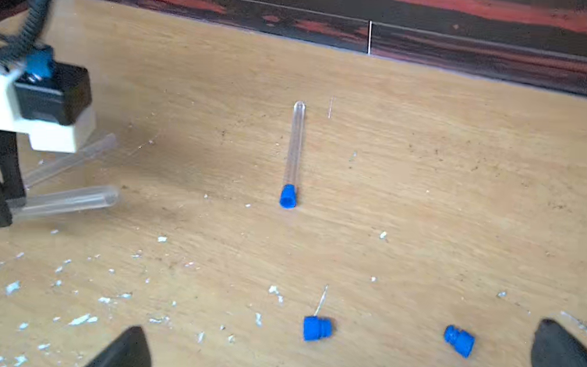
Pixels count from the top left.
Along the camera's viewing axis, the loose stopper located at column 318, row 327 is 12.2 in out.
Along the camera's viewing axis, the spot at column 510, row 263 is 13.6 in out.
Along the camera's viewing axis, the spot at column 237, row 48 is 24.6 in out.
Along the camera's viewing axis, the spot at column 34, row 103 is 9.5 in out.
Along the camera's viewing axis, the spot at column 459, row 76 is 21.3 in out.
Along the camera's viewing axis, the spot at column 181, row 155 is 18.2 in out.
